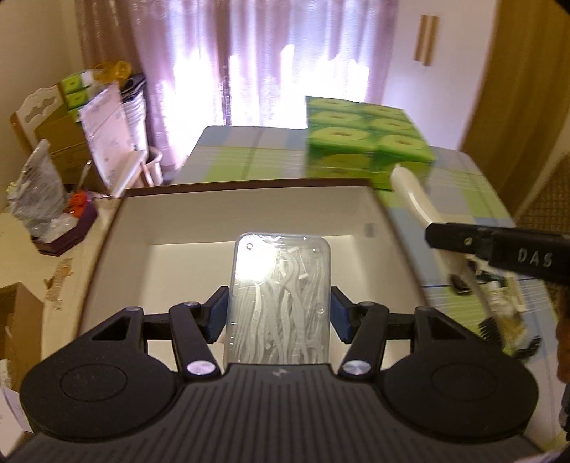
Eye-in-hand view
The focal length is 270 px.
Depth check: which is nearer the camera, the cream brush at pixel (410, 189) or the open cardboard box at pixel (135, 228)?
The cream brush, by the look of it.
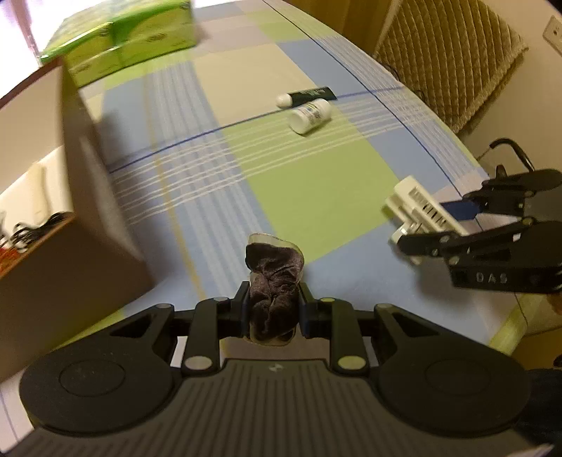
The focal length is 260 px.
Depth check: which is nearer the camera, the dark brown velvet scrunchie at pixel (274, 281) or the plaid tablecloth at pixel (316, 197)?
The dark brown velvet scrunchie, by the look of it.
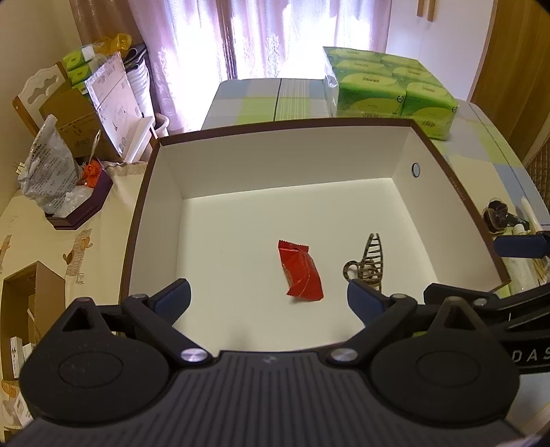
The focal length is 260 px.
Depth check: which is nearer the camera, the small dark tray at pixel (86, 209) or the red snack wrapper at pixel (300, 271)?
The red snack wrapper, by the look of it.
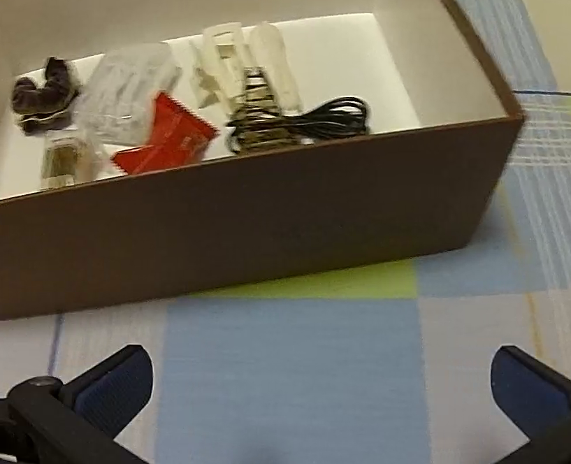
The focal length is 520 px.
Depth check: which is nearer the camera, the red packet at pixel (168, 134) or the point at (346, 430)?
The point at (346, 430), by the look of it.
